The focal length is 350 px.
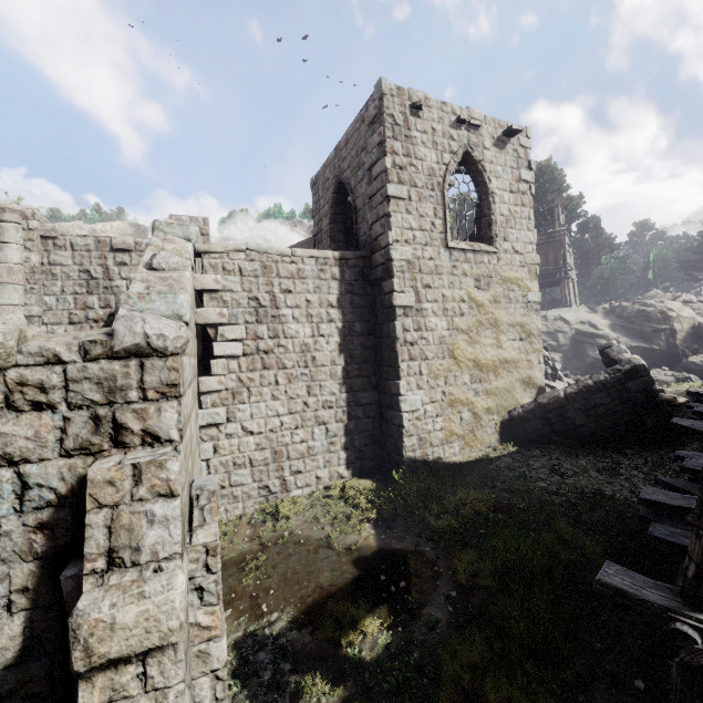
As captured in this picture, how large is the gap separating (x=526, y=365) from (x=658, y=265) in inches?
1897

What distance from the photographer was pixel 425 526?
793 cm

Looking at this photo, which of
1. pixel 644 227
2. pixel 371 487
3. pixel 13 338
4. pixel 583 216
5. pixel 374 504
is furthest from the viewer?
pixel 644 227

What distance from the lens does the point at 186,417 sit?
4685mm

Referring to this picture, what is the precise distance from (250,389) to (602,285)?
1649 inches

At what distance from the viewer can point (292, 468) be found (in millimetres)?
9658

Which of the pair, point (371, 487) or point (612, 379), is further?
point (612, 379)

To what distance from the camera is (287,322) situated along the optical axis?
31.9 ft

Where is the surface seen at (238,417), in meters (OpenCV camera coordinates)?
(-2.90, 1.71, 9.10)

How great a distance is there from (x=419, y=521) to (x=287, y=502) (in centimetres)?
339

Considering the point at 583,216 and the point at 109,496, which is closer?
the point at 109,496

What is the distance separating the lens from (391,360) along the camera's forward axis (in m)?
10.1

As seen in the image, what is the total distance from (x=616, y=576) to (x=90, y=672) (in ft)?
16.9

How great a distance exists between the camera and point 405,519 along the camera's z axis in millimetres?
8118

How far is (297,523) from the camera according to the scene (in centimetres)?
855

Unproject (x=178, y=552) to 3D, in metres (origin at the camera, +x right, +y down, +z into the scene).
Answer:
(-1.57, 1.84, 3.23)

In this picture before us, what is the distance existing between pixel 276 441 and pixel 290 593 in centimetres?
375

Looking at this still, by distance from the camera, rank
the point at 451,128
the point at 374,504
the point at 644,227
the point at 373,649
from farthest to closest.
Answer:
the point at 644,227 > the point at 451,128 > the point at 374,504 > the point at 373,649

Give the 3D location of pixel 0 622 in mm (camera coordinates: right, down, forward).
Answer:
(-3315, 2562, 3344)

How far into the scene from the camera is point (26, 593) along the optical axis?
3414 mm

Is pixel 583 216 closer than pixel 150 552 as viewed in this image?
No

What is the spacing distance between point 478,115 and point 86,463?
13515mm

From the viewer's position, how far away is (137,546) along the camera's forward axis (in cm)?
316
